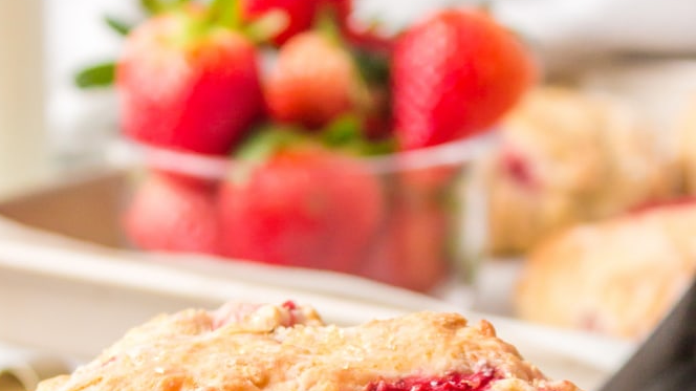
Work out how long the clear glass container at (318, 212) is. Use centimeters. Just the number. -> 9.3
